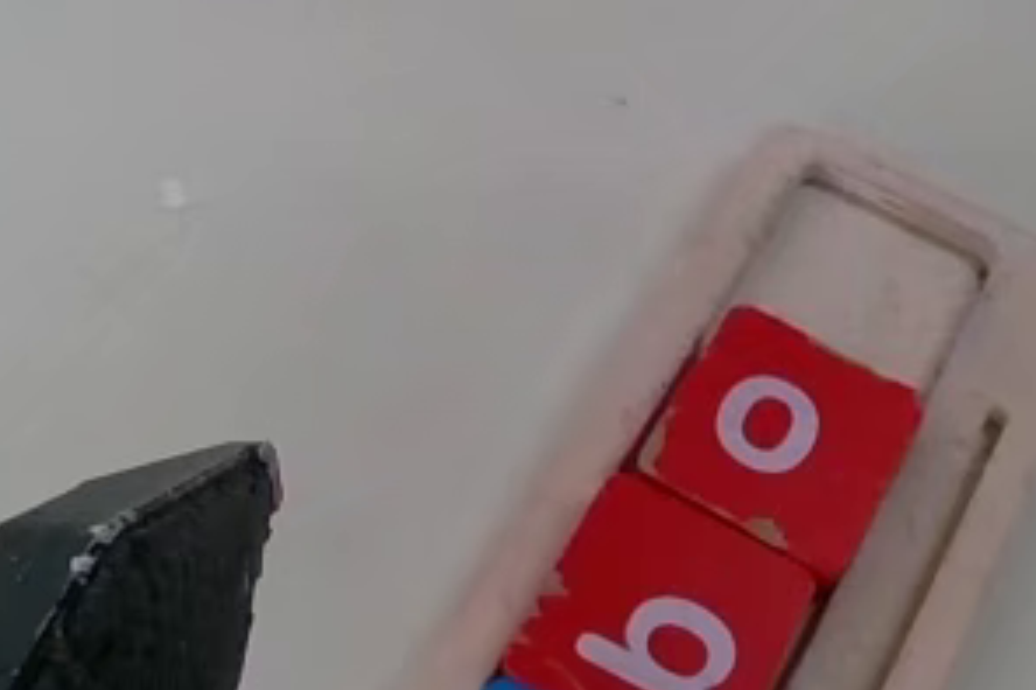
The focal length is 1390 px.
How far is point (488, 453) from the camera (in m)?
0.183
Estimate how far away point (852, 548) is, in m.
0.179
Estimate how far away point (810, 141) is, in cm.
21.2
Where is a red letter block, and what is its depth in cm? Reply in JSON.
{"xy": [778, 432], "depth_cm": 18.4}
